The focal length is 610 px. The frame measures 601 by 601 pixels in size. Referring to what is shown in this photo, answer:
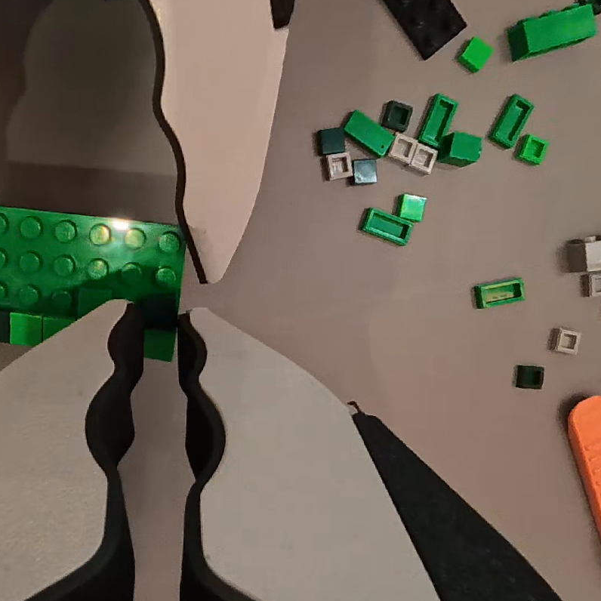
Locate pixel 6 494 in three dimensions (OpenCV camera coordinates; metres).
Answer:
(-0.038, 0.025, 0.071)

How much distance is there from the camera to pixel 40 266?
0.444 ft

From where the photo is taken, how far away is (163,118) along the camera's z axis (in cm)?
12.3

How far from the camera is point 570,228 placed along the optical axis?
0.790 feet

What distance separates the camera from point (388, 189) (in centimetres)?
22.0

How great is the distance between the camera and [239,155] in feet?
0.428

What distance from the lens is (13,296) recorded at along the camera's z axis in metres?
0.136

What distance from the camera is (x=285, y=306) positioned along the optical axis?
0.684 feet

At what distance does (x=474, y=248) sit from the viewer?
9.04 inches

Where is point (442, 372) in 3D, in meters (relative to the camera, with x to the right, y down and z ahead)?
(0.046, 0.026, 0.226)

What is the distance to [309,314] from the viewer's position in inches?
8.32
